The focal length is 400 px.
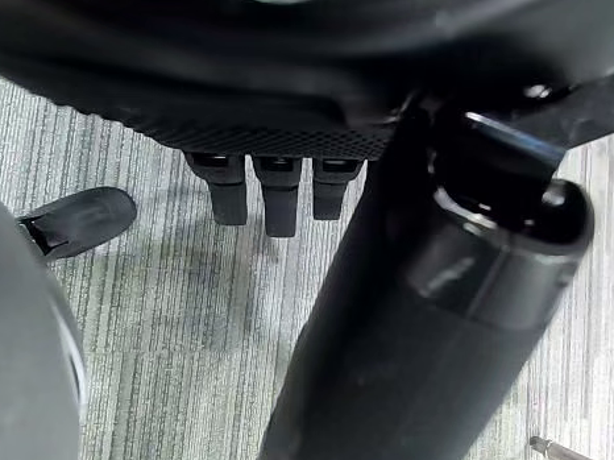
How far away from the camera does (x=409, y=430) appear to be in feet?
0.24

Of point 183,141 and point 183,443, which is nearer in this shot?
point 183,141

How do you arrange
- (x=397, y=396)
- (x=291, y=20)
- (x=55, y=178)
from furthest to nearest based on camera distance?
(x=55, y=178), (x=397, y=396), (x=291, y=20)

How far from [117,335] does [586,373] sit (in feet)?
3.15

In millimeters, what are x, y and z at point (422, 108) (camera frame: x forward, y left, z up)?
(63, -19, 20)

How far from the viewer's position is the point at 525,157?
0.196 feet

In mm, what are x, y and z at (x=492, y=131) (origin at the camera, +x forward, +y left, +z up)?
(59, -28, 15)

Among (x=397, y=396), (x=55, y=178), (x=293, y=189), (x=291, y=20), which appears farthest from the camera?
(x=55, y=178)

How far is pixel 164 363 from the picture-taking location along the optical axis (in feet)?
1.94

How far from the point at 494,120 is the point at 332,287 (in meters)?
0.04

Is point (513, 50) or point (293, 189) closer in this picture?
point (513, 50)

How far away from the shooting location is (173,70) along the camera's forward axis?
5.7cm

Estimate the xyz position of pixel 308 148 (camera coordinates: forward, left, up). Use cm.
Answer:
(8.4, 0.0, 1.7)

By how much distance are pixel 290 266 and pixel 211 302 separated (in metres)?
0.14

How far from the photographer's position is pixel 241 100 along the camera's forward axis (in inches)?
2.49

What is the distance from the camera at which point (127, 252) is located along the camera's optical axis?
0.57 metres

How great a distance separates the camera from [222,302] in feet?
2.03

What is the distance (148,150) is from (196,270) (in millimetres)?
187

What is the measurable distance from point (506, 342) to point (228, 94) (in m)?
0.06

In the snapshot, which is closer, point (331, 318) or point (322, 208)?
point (331, 318)

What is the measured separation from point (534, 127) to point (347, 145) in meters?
0.03

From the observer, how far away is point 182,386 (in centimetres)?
59.8

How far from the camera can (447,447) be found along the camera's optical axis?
7.6cm
